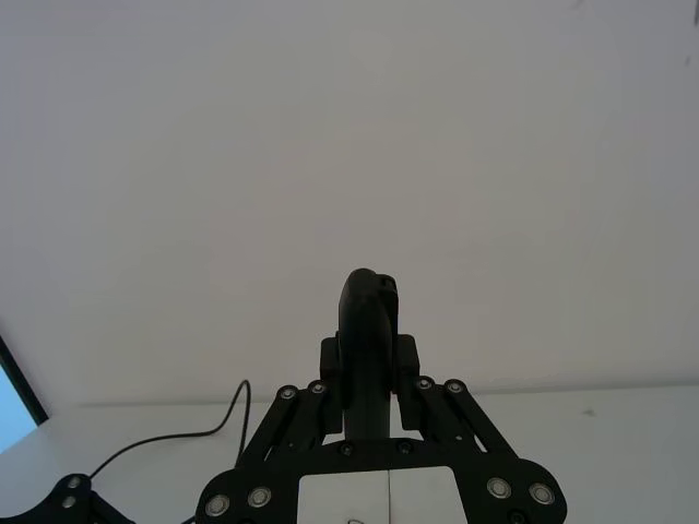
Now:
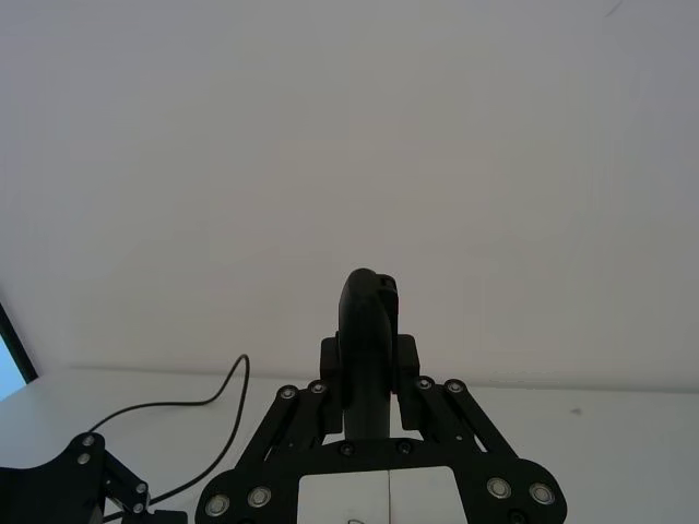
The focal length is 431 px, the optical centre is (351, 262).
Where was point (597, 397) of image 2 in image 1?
[606, 397]
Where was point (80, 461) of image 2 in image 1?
[65, 504]
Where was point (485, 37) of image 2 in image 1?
[454, 46]
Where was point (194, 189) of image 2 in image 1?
[184, 219]
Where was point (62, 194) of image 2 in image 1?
[57, 235]
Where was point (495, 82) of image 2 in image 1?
[468, 88]
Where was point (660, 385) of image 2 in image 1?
[669, 379]
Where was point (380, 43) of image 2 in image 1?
[351, 60]
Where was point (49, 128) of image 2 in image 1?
[39, 171]
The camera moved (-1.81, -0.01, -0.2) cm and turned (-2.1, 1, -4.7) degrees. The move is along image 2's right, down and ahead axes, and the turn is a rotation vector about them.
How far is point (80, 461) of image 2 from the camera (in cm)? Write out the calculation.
Match in image 1: (65, 504)
Lens distortion: small
Corrected for the turn = (65, 504) rotated by (2.1, -1, 4.7) degrees = (41, 462)
Shift in x = 41 − 80 = -39 px
Pixels from centre = 41 − 351 = -310 px
Depth = (focal length × move right − pixels from centre × move ahead) ÷ shift = (431 × (-1.81) − (-310) × (-0.2)) ÷ (-39) = (-780.11 − 62) ÷ (-39) = -842.11 ÷ (-39) = 21.6 cm
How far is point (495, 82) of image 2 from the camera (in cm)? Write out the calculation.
Match in image 1: (468, 88)
Lens distortion: small
Corrected for the turn = (468, 88) rotated by (2.1, -1, 4.7) degrees = (476, 80)
Shift in x = 476 − 495 = -19 px
Pixels from centre = 476 − 351 = 125 px
Depth = (focal length × move right − pixels from centre × move ahead) ÷ shift = (431 × (-1.81) − 125 × (-0.2)) ÷ (-19) = (-780.11 − (-25)) ÷ (-19) = -755.11 ÷ (-19) = 39.7 cm
